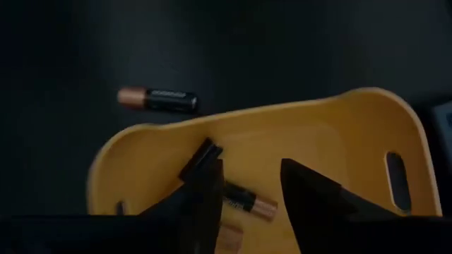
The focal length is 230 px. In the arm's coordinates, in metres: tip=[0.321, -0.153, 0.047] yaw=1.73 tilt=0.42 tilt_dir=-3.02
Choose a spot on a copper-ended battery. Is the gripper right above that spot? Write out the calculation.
Copper-ended battery: pixel (247, 202)
Going straight down, the gripper lands at: (242, 159)
Offset right in the picture ≈ 0.003 m
Offset up in the picture ≈ -0.028 m
Picture right, in the arm's axes = (cos(yaw), sin(yaw)) = (cos(1.73), sin(1.73)) = (-0.159, 0.987)
Picture up, in the arm's axes = (-sin(yaw), cos(yaw)) = (-0.987, -0.159)
Move = offset right × picture right + offset up × picture up = 0.003 × (-0.159, 0.987) + (-0.028) × (-0.987, -0.159) = (0.027, 0.007) m
New position = tip + move = (0.321, -0.153) + (0.027, 0.007) = (0.348, -0.146) m
Distance to move = √(0.027² + 0.007²) = 0.028 m
Lined up (within 0.02 m)? 0.028 ≥ 0.02, so no
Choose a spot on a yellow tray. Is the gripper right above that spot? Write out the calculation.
Yellow tray: pixel (338, 134)
Going straight down, the gripper lands at: (242, 159)
Offset right in the picture ≈ 0.063 m
Offset up in the picture ≈ 0.017 m
Picture right, in the arm's axes = (cos(yaw), sin(yaw)) = (cos(1.73), sin(1.73)) = (-0.159, 0.987)
Picture up, in the arm's axes = (-sin(yaw), cos(yaw)) = (-0.987, -0.159)
Move = offset right × picture right + offset up × picture up = 0.063 × (-0.159, 0.987) + 0.017 × (-0.987, -0.159) = (-0.027, 0.059) m
New position = tip + move = (0.321, -0.153) + (-0.027, 0.059) = (0.294, -0.094) m
Distance to move = √((-0.027)² + 0.059²) = 0.065 m
Lined up (within 0.02 m)? 0.065 ≥ 0.02, so no
